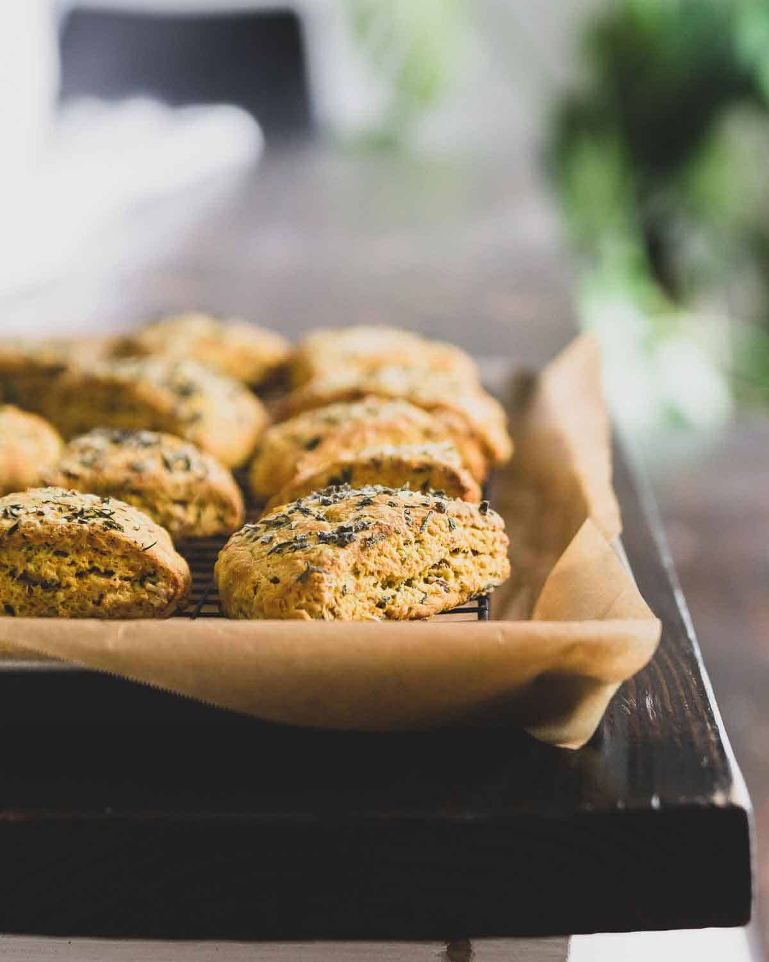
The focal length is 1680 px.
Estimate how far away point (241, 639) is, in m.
0.425
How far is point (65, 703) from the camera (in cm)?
43.7
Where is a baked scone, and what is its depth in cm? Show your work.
Position in the image: (361, 557)
Edges: (214, 571), (505, 542)
Span in the image = √((505 - 214)² + (571 - 542)²) = 292 px
Real span ≈ 8.5 cm
Distance from the camera = focal length × real span / span in the image = 1680 × 8.5 / 292 = 48.9 cm
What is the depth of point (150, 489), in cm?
55.5
